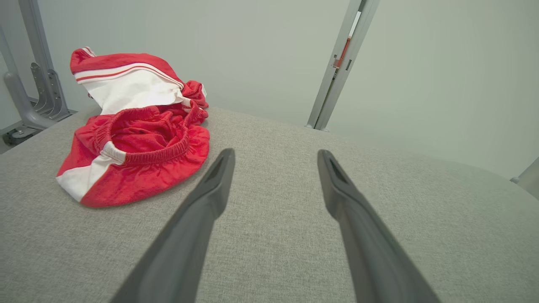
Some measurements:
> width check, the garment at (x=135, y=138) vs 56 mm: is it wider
yes
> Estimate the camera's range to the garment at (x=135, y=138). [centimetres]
Somewhere near 24.3 cm.
